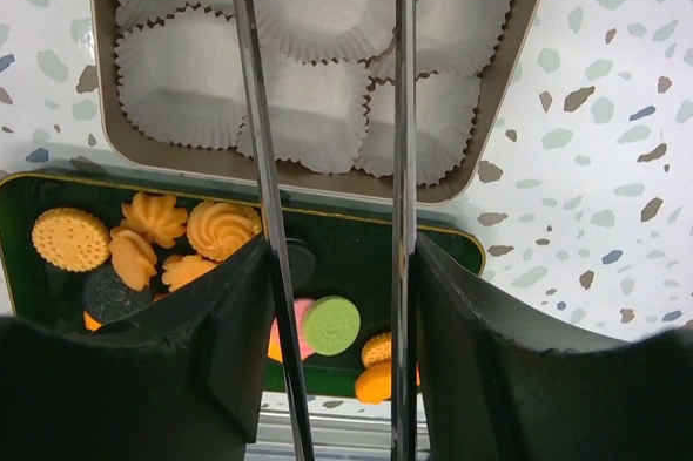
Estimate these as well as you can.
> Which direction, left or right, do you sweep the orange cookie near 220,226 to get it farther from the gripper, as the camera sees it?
left
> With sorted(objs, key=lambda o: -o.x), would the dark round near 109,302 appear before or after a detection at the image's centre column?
after
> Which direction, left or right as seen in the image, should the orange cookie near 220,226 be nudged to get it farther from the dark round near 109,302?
right
